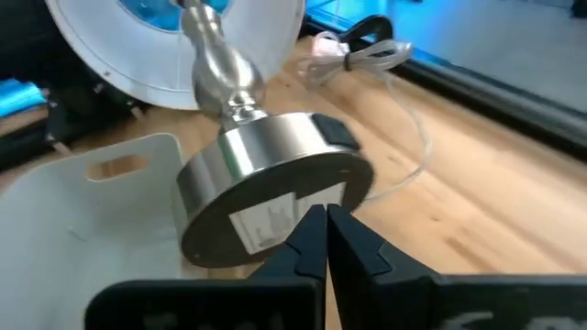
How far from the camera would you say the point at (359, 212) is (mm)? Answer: I'd estimate 254 mm.
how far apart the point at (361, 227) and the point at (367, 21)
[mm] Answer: Roughly 430 mm in a straight line.
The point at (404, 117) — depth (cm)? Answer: Close to 32.7 cm.
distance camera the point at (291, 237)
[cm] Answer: Estimated at 7.6 cm.
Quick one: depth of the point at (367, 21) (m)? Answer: The camera is 0.436 m from the point at (367, 21).
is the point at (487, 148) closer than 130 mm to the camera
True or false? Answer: false
